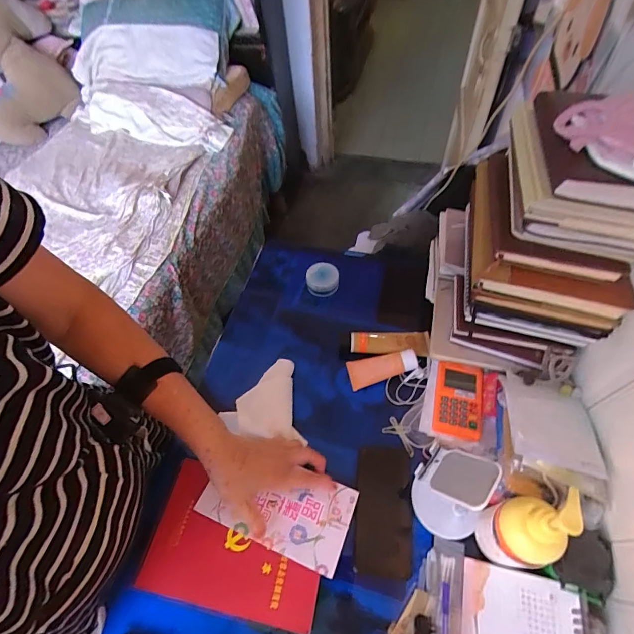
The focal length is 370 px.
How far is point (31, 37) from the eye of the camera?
1625mm

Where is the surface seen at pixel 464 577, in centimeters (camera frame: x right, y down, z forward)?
(18.6, 32.8, 46.3)

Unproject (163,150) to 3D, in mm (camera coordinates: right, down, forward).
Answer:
(-628, -680, 1502)

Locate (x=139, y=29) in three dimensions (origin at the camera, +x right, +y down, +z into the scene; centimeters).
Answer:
(-75.9, -122.6, 156.4)

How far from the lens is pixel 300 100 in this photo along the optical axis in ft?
6.916

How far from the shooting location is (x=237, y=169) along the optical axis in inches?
61.13

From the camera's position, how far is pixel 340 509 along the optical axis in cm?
49.5

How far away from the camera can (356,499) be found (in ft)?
1.661

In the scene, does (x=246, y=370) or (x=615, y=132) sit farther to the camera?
(x=246, y=370)

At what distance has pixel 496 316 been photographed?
1.670 ft

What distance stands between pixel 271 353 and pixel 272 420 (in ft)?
0.443

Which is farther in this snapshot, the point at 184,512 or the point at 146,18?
the point at 146,18

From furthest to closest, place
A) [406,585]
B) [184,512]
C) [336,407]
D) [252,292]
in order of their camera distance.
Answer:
[252,292] → [336,407] → [184,512] → [406,585]

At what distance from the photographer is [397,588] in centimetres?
47.0

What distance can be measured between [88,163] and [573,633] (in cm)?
196.1

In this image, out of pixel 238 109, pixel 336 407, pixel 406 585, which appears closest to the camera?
pixel 406 585

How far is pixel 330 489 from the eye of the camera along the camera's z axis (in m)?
0.504

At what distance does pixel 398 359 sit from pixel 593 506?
309mm

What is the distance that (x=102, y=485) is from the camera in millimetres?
380

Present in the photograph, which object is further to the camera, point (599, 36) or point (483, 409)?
point (599, 36)

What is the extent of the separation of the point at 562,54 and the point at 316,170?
1.740m

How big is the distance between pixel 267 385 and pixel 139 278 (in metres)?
0.742

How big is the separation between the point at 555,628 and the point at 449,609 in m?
0.110
